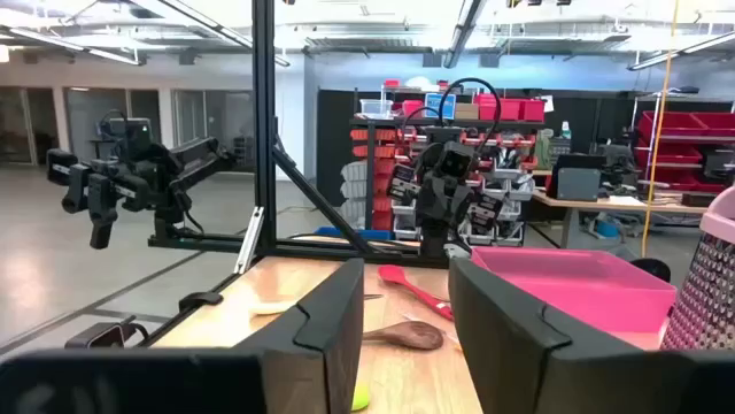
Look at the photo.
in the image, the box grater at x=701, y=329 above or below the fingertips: Below
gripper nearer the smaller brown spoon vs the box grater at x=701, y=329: The box grater
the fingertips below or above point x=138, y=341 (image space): Above
